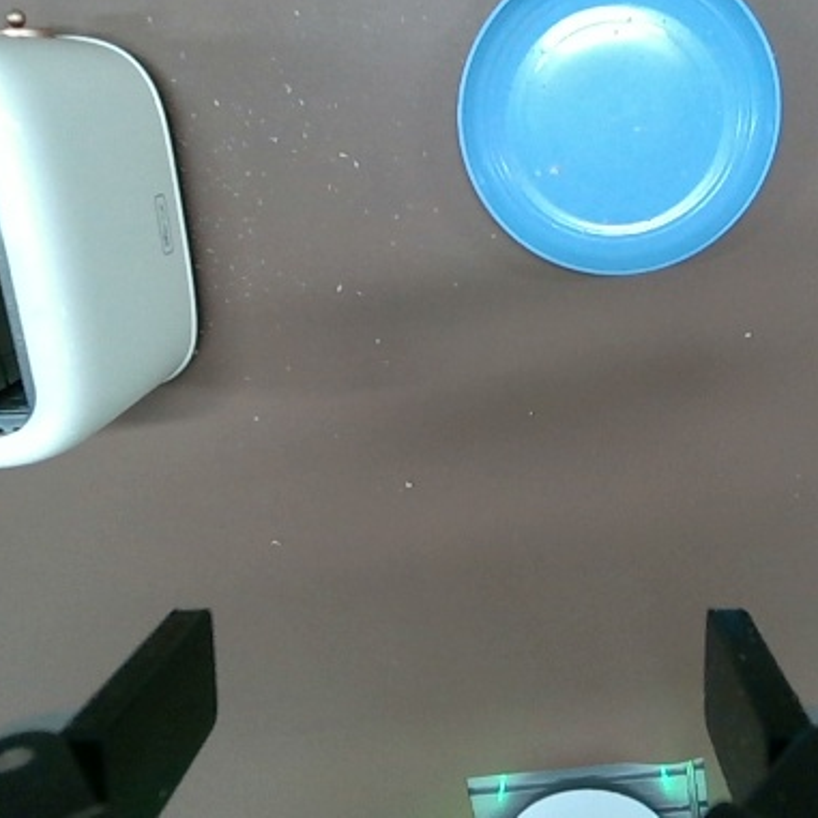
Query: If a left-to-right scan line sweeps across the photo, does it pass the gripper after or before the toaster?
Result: After
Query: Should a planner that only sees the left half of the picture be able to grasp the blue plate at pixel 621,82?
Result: No
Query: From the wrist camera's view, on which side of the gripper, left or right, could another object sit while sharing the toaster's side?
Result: Left
